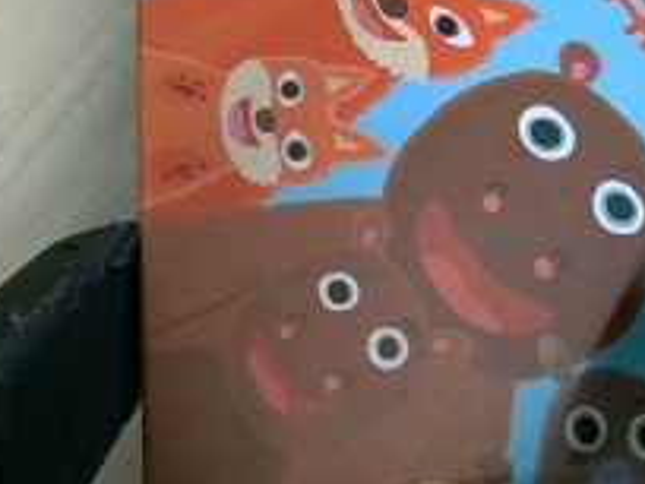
what is distance between the cover at 586,71 and the surface at 362,131
Use centimetres. Round it. Leave out the unit. 4
what is distance between the surface at 17,45 and the surface at 358,90
Use centimetres. Round it. Leave out the unit. 8
what is distance between the surface at 637,102 and the surface at 188,453
Use centimetres. Round it. Leave out the unit. 8
what is distance between the surface at 497,159 and the surface at 219,403
Use centimetres. Round it. Leave out the unit. 5
Distance of the surface at 362,131 from the lens? Use centimetres. Round it. Leave out the unit. 9
What's the depth of the cover at 586,71 in this frame? Use centimetres. Round it. Leave out the unit. 10
the surface at 188,453 further from lens than the surface at 17,45 no
14 cm: is the surface at 358,90 farther than that from the camera? no
